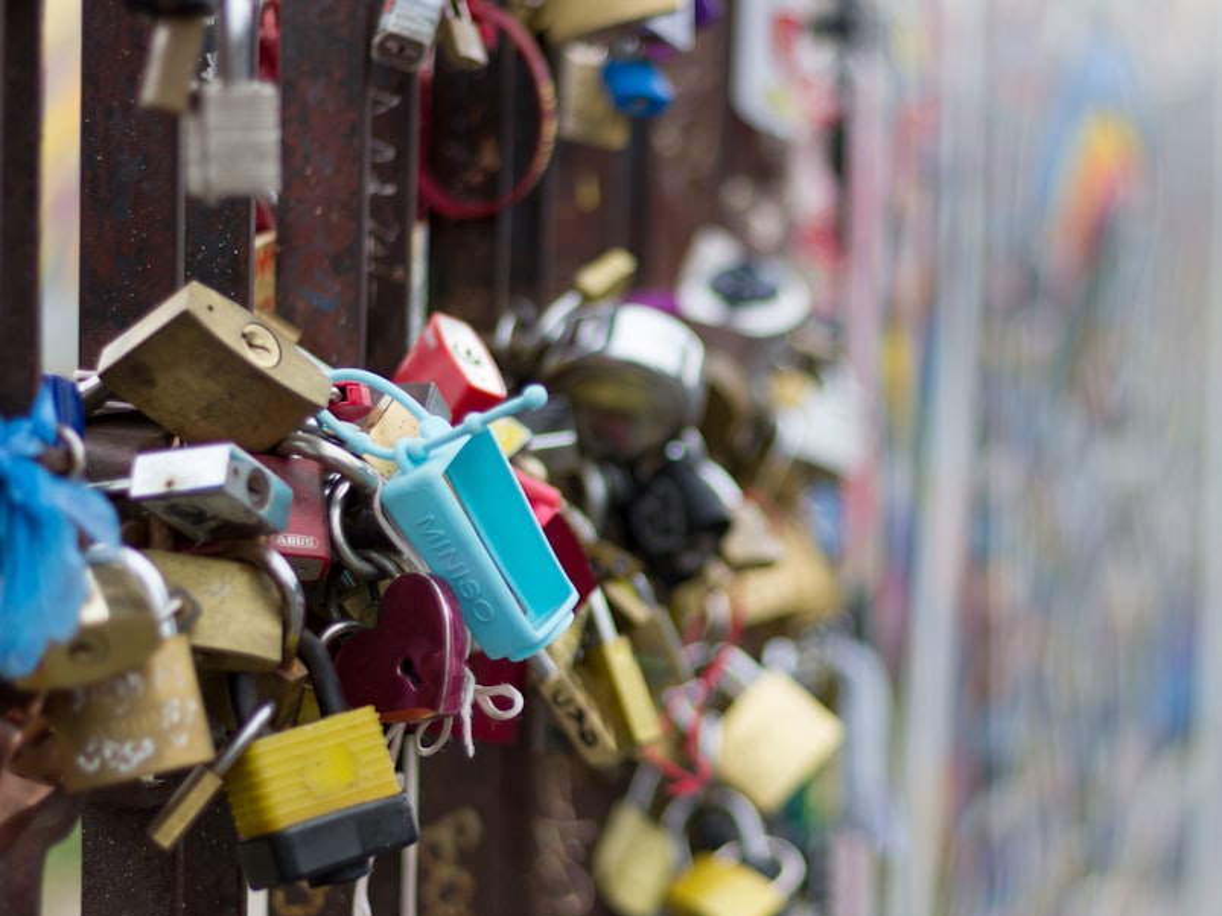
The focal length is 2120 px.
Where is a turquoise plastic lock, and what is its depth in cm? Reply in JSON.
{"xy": [470, 521], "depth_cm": 46.5}
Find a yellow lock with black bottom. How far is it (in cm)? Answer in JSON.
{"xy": [318, 793], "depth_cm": 44.6}
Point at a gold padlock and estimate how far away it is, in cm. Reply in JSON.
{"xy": [215, 373], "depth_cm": 45.3}
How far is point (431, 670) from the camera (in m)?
0.464
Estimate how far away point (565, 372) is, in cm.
60.6
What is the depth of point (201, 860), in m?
0.535
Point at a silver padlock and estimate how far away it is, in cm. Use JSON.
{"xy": [627, 378], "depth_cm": 60.0}
